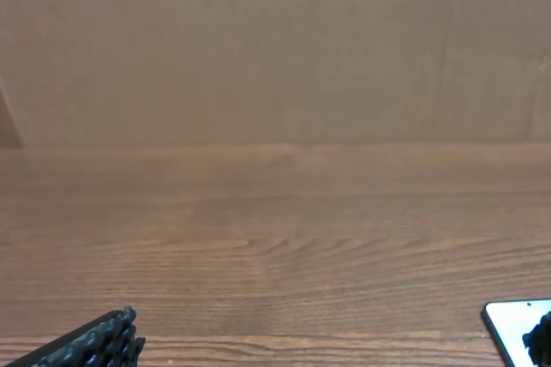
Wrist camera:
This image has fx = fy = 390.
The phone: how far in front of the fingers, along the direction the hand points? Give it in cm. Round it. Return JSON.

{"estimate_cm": 16}

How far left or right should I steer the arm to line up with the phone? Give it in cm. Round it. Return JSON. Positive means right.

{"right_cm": 15}

